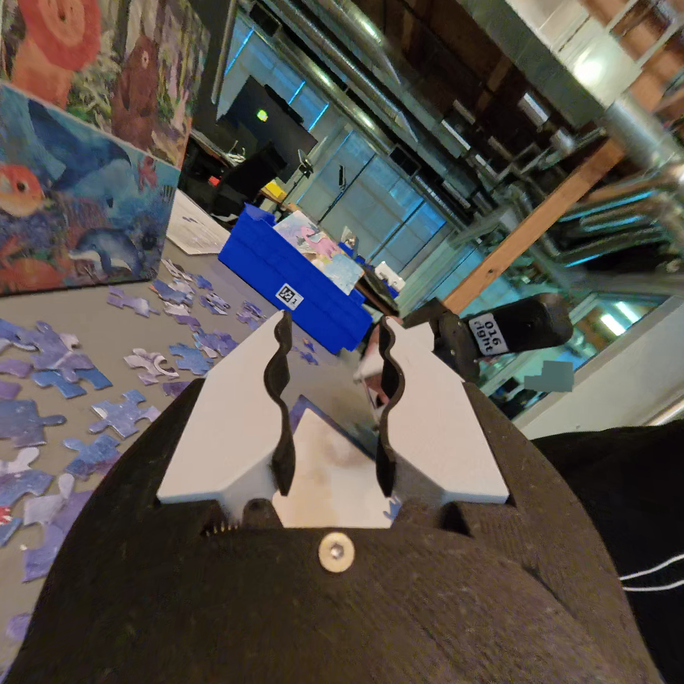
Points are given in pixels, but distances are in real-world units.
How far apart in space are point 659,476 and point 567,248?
176.33 inches

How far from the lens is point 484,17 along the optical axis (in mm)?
2153

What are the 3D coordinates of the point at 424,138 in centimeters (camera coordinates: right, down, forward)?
(130.9, -324.0, 488.5)

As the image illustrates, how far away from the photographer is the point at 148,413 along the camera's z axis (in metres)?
0.19

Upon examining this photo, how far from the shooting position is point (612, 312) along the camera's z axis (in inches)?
144.82

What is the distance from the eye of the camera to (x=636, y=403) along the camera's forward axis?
8.509 ft

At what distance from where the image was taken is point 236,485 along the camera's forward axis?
0.06 meters

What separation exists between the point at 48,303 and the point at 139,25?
0.19m

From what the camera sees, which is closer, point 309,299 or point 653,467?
point 653,467

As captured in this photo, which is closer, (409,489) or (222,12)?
(409,489)

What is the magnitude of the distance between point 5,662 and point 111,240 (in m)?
0.25

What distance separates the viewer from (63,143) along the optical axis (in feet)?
0.60

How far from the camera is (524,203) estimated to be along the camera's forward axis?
360.8cm

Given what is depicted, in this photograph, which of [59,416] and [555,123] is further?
[555,123]

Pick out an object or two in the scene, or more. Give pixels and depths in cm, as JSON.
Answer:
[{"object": "grey table", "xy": [111, 330], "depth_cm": 22.6}, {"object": "white board", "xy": [332, 477], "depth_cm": 27.8}, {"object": "blue bin", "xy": [293, 283], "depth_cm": 51.8}, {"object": "tall colourful puzzle box", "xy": [72, 163], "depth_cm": 19.3}]

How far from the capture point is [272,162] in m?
2.07

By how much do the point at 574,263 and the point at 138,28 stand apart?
4.48 metres

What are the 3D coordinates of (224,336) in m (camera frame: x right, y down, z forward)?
(-0.130, -0.005, 0.334)
